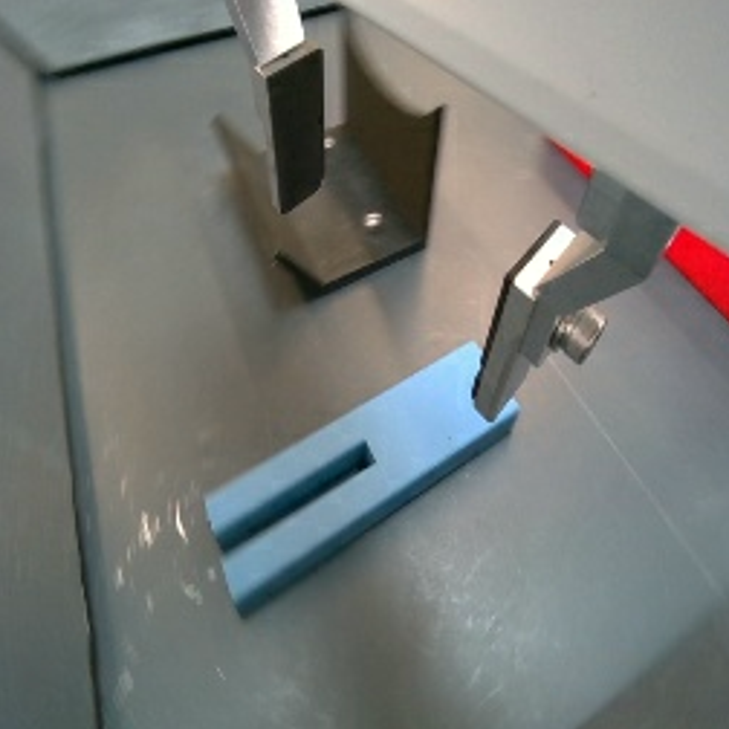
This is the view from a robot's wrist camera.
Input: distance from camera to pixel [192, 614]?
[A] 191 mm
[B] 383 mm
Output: A
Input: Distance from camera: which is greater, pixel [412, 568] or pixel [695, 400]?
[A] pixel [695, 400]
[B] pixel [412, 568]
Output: A
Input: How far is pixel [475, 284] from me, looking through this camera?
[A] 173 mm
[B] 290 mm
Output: B
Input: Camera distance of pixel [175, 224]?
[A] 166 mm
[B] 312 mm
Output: B
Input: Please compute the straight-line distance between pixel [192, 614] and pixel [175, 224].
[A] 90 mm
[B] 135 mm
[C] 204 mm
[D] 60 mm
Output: C
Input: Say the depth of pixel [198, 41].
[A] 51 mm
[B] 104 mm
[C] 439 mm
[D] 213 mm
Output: C
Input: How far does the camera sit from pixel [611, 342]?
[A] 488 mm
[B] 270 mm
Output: B
